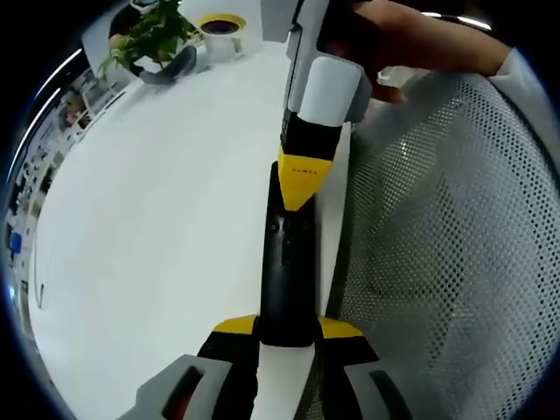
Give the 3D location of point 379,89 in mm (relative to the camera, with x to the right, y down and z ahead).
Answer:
(68, -101, 100)

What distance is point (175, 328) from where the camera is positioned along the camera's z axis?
11.8 cm

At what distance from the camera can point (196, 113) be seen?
229mm

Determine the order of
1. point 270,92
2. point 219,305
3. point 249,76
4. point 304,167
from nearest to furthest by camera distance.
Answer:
point 304,167 < point 219,305 < point 270,92 < point 249,76

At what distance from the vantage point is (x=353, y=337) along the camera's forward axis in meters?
0.076

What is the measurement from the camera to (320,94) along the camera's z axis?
0.203 feet

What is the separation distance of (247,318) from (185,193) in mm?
138

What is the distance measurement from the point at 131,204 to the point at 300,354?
0.794 ft

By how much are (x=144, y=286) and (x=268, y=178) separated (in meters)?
0.163

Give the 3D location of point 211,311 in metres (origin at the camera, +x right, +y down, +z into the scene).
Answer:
(-0.061, 0.070, 0.125)

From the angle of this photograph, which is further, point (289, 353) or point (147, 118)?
point (147, 118)

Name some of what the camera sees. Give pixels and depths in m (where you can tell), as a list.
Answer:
- big white table (149, 227): 0.155 m
- grey mesh chair (446, 263)
- green plant (149, 35)
- yellow-ringed roll (220, 26)

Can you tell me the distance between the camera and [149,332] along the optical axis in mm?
113

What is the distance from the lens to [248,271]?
0.454 ft

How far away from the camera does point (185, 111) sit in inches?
9.25

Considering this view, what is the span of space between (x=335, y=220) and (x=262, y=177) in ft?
0.262

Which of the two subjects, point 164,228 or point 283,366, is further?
point 164,228

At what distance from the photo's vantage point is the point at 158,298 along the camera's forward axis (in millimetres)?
127
